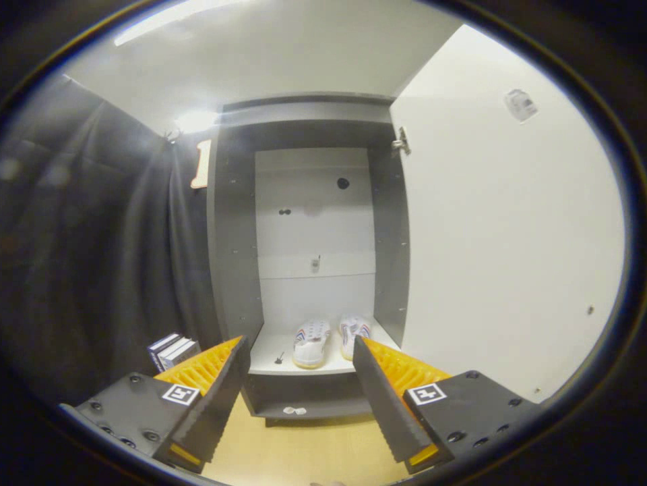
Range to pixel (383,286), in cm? about 57.6 cm
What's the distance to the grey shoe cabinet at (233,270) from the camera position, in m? about 0.420 m
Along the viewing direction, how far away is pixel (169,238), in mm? about 867 mm
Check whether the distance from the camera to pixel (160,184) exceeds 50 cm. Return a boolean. true
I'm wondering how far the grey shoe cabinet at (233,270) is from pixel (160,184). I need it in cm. about 80.4 cm
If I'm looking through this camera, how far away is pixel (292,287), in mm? about 646 mm
